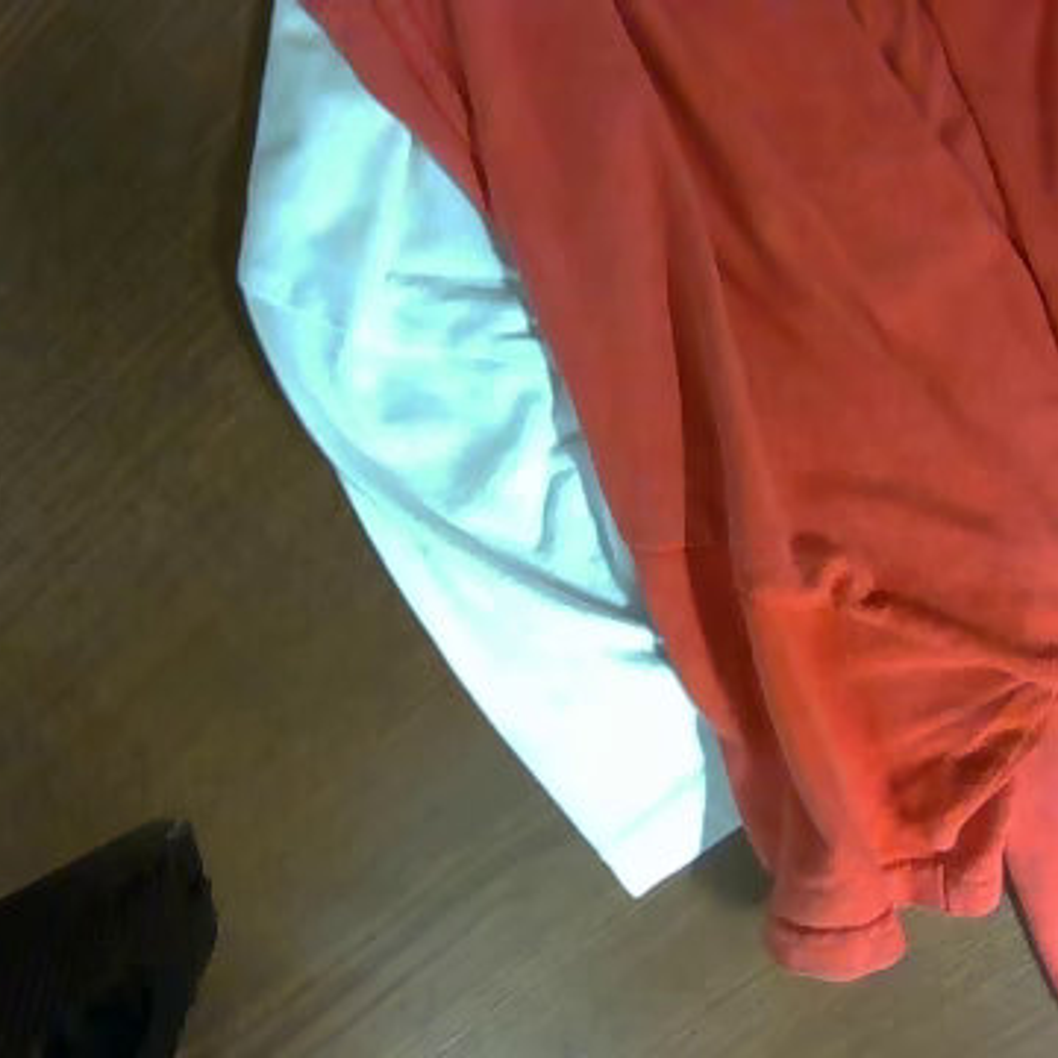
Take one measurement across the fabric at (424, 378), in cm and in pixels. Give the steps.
Actual size ≈ 25.1 cm
Opposite edges: (262, 97), (698, 852)
Size in the image = sqrt((698 - 262)^2 + (852 - 97)^2) = 872 px
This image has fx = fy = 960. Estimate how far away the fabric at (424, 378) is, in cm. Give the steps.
Distance from the camera = focal length * actual size / size in the image = 960 * 25.1 / 872 = 27.6 cm
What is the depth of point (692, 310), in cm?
24.4
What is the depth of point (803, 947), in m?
0.272
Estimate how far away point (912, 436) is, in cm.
26.0
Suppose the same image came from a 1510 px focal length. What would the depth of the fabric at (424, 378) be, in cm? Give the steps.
Distance from the camera = focal length * actual size / size in the image = 1510 * 25.1 / 872 = 43.5 cm
